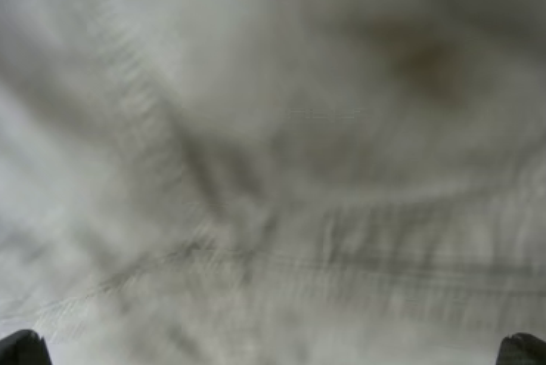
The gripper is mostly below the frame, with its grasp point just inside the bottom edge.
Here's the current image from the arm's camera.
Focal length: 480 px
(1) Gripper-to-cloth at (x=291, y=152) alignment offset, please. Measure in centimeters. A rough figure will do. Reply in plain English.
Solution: 1 cm right and 2 cm up.
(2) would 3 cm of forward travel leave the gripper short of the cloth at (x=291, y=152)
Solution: Yes.
